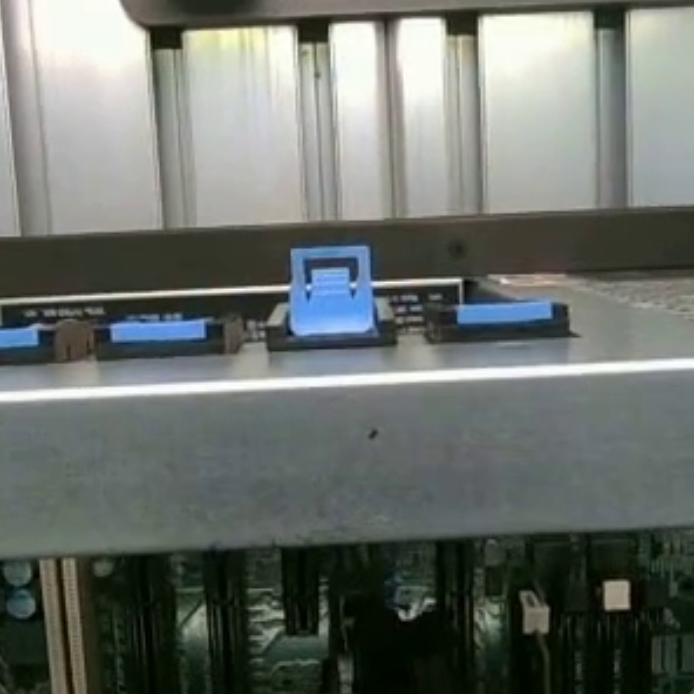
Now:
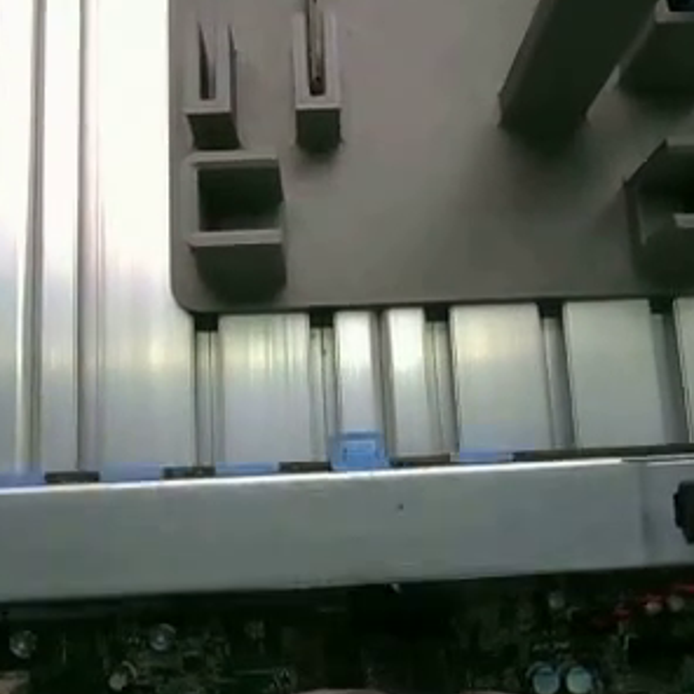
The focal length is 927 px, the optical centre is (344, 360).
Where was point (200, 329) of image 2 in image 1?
[159, 45]
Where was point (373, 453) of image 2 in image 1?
[348, 290]
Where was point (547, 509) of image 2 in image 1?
[603, 437]
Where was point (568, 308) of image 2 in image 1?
[633, 16]
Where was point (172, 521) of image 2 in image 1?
[22, 450]
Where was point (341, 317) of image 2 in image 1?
[337, 29]
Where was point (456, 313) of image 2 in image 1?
[486, 22]
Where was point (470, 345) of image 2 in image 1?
[502, 67]
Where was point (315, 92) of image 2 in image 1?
out of view
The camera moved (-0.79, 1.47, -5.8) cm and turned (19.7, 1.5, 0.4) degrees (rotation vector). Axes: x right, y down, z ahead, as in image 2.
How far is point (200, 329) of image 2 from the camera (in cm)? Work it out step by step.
Match in image 1: (159, 45)
Lens distortion: small
With the camera's turn undone = (159, 45) rotated by (-19.7, -1.5, -0.4) degrees = (143, 376)
Disparity in x = 143 - 200 = -57 px
Pixels from centre = 143 - 344 = -201 px
Depth = (focal length * move right - pixels from centre * move ahead) / disparity = (927 * (-0.79) - (-201) * (-5.8)) / (-57) = (-732.33 - 1165.8) / (-57) = -1898.13 / (-57) = 33.3 cm
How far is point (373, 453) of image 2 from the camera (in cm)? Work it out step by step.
Match in image 1: (348, 290)
Lens distortion: small
With the camera's turn undone = (348, 290) rotated by (-19.7, -1.5, -0.4) degrees = (324, 615)
Disparity in y = 615 - 453 = 162 px
Pixels from centre = 615 - 360 = 255 px
Depth = (focal length * move down - pixels from centre * move ahead) / disparity = (927 * 1.47 - 255 * (-5.8)) / 162 = (1362.69 - (-1479)) / 162 = 2841.69 / 162 = 17.5 cm
